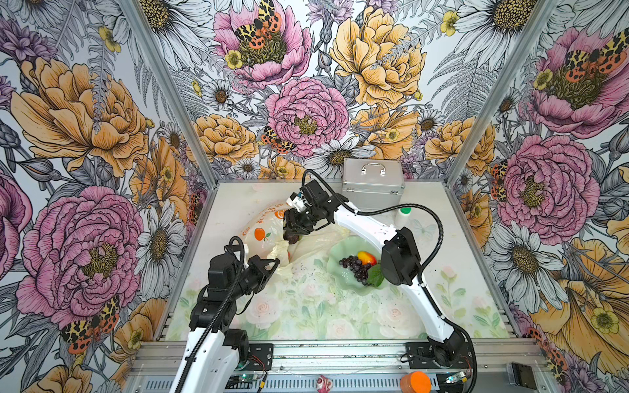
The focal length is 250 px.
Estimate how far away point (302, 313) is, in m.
0.837
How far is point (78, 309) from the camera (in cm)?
58.0
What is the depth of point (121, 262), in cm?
70.4
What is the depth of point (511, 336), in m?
0.812
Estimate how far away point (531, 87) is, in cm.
80.5
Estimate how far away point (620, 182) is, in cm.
56.8
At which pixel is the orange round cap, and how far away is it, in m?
(411, 382), 0.627 m
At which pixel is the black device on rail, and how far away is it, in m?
(519, 374), 0.705 m
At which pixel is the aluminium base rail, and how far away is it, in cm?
(297, 365), 74.2 cm
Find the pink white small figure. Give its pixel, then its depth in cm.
(324, 384), 66.7 cm
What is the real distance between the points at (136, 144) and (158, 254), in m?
0.371
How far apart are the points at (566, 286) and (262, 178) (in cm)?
120.7
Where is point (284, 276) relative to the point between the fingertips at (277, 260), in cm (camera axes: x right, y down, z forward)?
2.4, 4.5, -2.0
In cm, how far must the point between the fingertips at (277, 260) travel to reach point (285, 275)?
5.5
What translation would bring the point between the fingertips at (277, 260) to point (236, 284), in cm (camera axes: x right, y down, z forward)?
-8.1, 3.0, -14.1
